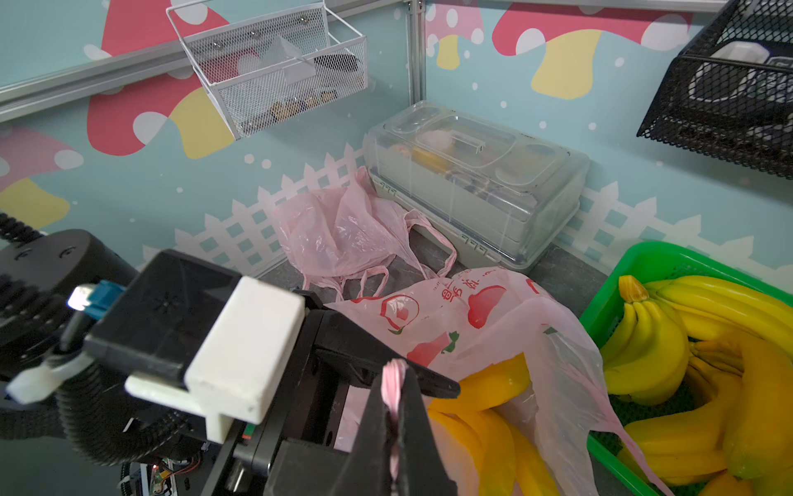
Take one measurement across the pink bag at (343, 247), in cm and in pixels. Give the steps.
True size ≈ 28.4 cm
Opposite edges: (297, 268), (421, 213)
Size in pixels = √((421 - 297)² + (268 - 213)²) = 136 px
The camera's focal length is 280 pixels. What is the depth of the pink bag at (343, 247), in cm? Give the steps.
Depth = focal length × true size / size in pixels = 280 × 28.4 / 136 = 58.5 cm
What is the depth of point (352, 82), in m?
0.492
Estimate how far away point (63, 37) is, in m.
0.362
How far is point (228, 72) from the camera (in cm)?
48.1
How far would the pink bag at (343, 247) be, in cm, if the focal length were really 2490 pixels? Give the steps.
Depth = focal length × true size / size in pixels = 2490 × 28.4 / 136 = 520.0 cm
